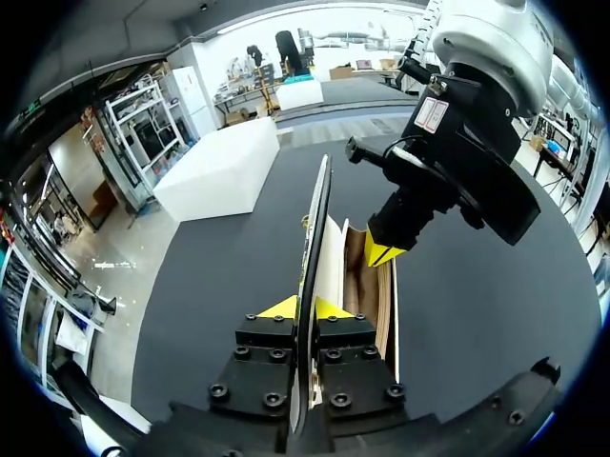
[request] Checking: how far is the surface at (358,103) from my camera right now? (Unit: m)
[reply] 1.112 meters.
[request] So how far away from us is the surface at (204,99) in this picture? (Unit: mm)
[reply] 3782 millimeters.
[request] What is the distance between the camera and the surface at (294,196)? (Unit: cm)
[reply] 53.3 centimeters.
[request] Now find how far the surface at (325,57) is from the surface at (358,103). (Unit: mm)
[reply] 3962 millimeters.
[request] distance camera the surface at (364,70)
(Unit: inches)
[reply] 138.7 inches.
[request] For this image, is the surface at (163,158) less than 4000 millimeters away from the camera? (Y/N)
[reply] Y.
